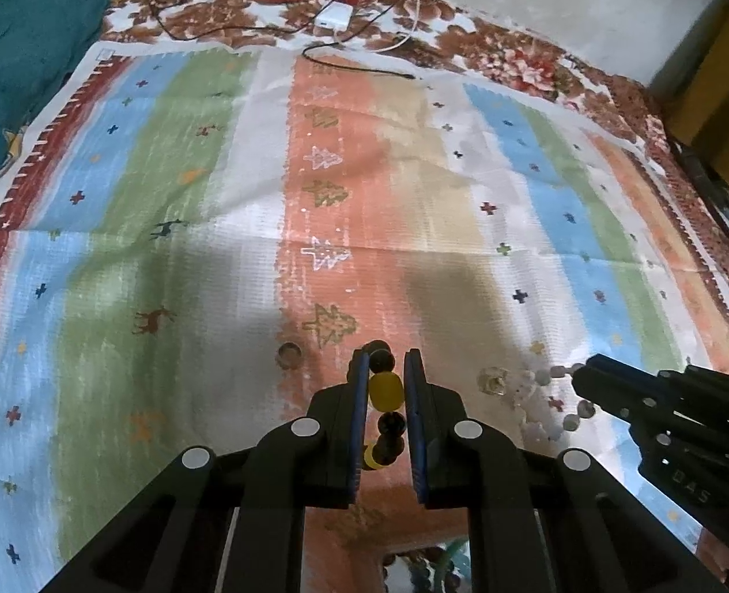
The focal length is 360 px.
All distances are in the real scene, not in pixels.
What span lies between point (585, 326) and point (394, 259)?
229 mm

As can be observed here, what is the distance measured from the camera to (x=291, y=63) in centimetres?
45.6

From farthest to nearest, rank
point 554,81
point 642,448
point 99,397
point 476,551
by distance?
point 554,81 → point 99,397 → point 642,448 → point 476,551

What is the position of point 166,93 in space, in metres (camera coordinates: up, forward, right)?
(0.270, 0.371, -0.276)

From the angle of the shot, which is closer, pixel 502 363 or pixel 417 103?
pixel 502 363

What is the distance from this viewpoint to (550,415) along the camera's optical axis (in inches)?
10.81

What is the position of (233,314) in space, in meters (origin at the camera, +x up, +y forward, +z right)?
(-0.014, 0.260, -0.101)

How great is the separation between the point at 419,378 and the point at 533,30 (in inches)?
44.66

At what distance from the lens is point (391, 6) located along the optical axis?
2.051 ft

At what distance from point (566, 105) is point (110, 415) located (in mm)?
1019

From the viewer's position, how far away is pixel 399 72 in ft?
1.72

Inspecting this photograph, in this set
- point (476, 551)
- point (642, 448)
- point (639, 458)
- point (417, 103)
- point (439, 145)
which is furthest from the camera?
point (417, 103)

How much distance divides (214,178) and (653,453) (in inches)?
15.27

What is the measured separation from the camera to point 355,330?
279mm

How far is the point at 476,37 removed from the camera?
0.66m

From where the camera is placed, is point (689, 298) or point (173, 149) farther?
point (689, 298)

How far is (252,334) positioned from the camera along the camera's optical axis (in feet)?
0.84

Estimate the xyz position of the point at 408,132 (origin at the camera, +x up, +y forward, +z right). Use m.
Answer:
(0.219, 0.438, 0.058)

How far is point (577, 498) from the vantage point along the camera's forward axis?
0.05 meters

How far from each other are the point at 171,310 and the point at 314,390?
0.13 meters

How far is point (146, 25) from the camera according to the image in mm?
437

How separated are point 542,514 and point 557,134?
0.73 metres

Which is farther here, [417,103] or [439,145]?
[417,103]
